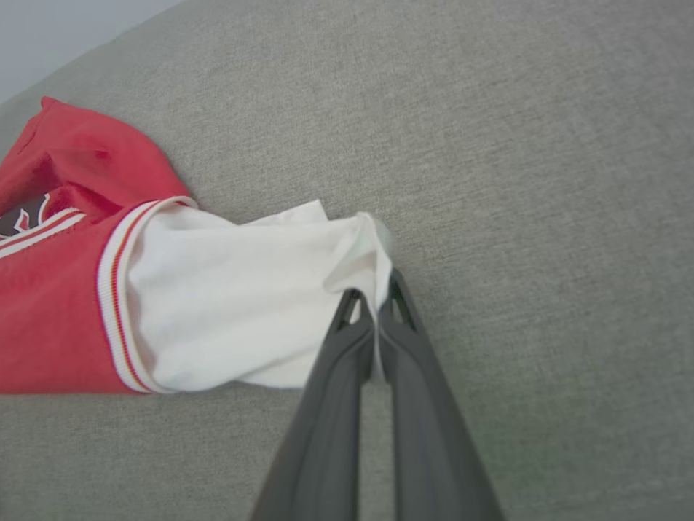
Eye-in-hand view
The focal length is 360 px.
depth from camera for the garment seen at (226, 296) 14.3 centimeters
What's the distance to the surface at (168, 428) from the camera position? 16.1 centimeters
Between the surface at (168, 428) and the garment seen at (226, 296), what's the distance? 7.0 centimeters
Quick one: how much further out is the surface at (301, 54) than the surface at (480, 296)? 8.8 centimeters
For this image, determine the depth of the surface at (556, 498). 10.7 centimeters
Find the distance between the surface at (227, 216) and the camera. 18.7 centimeters
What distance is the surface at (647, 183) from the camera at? 12.6 centimeters
